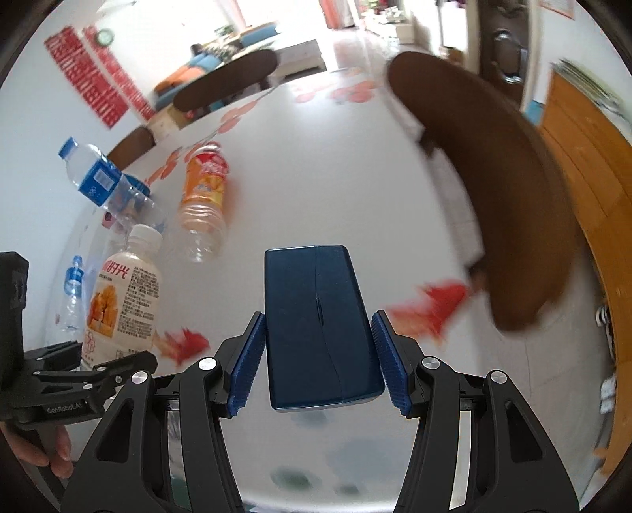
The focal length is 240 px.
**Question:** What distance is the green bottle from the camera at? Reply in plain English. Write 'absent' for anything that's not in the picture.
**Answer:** absent

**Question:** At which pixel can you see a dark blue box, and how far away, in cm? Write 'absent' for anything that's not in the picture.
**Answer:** (320, 327), 11.2 cm

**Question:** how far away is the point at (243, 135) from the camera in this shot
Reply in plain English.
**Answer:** I'd estimate 41.4 cm.

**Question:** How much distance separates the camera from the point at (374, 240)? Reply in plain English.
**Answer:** Depth: 22.9 cm.

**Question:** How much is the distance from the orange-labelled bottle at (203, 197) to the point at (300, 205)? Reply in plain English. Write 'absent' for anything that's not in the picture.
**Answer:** approx 12.0 cm

